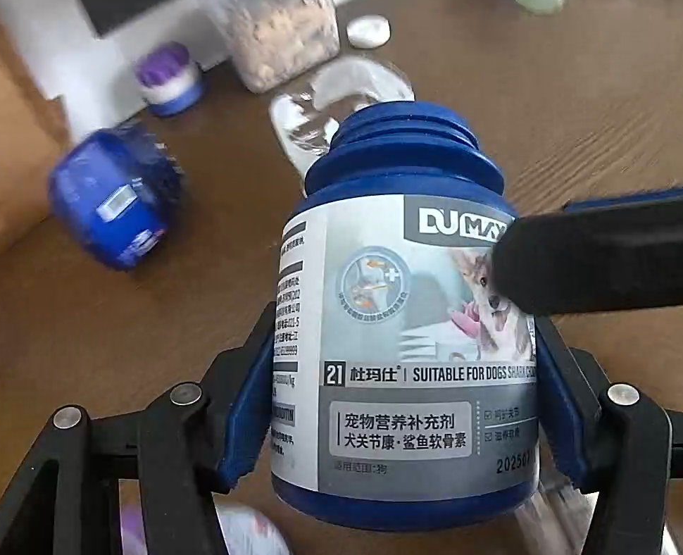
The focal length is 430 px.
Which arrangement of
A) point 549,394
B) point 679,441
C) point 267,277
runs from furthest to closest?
1. point 267,277
2. point 549,394
3. point 679,441

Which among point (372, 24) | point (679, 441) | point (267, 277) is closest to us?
point (679, 441)

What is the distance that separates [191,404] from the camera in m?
0.081

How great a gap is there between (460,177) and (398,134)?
0.018m

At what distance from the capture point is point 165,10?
325mm

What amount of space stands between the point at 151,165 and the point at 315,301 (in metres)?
0.209

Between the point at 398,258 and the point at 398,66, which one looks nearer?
the point at 398,258

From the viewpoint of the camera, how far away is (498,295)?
0.281ft

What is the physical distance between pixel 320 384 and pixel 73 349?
271 millimetres

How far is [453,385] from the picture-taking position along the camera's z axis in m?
0.080

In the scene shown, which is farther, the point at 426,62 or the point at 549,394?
the point at 426,62

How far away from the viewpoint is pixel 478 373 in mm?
81

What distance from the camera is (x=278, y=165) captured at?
1.007 ft

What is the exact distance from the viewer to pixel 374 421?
3.11 inches

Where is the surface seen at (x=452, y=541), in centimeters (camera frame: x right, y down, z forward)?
(4.7, 13.1, 17.8)

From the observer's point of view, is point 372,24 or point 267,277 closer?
point 267,277

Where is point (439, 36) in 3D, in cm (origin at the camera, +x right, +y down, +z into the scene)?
(8.6, -21.9, 34.5)

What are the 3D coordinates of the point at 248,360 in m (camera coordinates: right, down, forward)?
(-0.021, 0.019, 0.096)

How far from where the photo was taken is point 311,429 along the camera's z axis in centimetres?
8.4

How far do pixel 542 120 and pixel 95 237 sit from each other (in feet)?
1.035

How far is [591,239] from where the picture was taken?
65mm

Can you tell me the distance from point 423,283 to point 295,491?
52 mm

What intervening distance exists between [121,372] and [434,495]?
24.4 centimetres
